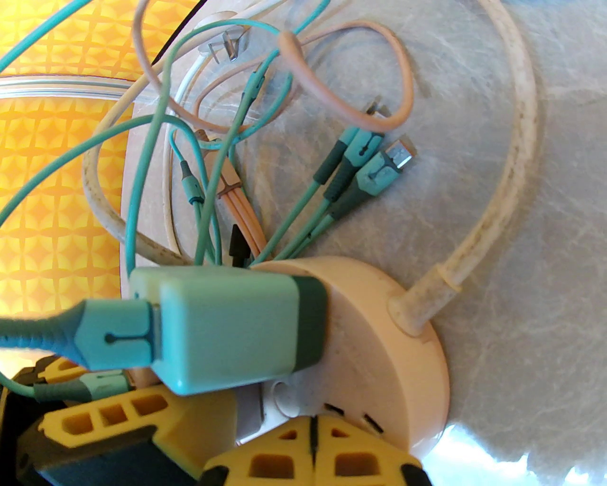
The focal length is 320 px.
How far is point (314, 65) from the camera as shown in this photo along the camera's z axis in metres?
0.131

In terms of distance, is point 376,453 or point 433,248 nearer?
point 376,453

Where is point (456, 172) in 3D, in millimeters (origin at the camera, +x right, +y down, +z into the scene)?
(47, -28, 89)

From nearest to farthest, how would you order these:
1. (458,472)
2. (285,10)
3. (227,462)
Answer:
(227,462) → (458,472) → (285,10)

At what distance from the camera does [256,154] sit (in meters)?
0.166

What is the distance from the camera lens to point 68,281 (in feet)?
1.494

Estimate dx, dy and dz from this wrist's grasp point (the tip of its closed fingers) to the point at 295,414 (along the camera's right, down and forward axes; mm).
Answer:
(-5, 4, 11)

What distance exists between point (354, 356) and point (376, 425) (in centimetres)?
2.2

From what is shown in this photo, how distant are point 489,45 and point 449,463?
0.146 metres

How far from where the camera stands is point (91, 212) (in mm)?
481

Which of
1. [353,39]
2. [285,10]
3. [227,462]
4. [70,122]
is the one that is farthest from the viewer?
[70,122]

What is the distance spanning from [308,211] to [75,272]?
539 mm

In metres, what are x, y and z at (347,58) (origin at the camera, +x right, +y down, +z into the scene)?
(0.018, -0.089, 0.117)

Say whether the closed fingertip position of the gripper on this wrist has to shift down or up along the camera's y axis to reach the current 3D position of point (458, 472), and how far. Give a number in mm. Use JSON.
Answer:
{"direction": "down", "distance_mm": 28}

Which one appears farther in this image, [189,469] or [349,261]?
[349,261]

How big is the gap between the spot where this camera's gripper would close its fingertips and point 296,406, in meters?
0.012

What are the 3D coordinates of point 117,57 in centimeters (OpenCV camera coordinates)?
(-32.5, -35.3, 37.8)

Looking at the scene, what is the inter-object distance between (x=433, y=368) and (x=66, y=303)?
0.606 meters

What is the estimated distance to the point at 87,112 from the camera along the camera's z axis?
0.443 metres

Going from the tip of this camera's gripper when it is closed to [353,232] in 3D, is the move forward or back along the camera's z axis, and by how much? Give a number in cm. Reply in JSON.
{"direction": "forward", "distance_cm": 3.0}

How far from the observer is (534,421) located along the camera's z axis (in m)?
0.067

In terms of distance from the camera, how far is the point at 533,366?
7.0 centimetres

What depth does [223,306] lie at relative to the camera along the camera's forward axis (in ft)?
0.210

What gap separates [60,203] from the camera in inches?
17.13

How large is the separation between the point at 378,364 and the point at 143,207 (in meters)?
0.358

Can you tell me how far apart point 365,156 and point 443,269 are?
51 mm

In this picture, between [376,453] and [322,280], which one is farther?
[322,280]
